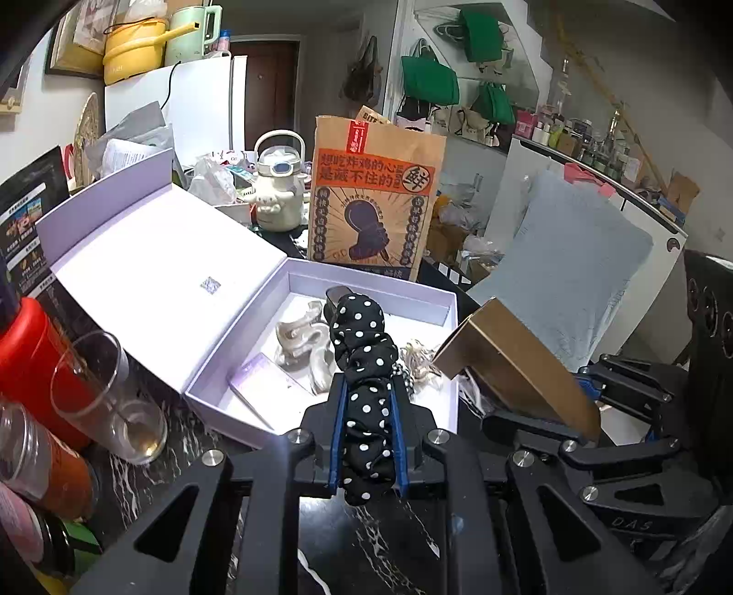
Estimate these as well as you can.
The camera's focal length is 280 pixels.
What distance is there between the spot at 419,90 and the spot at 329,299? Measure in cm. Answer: 178.4
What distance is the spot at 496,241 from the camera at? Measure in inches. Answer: 64.7
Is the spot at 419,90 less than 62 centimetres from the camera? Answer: no
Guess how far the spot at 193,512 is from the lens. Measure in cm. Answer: 4.4
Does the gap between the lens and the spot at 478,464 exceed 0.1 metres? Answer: no
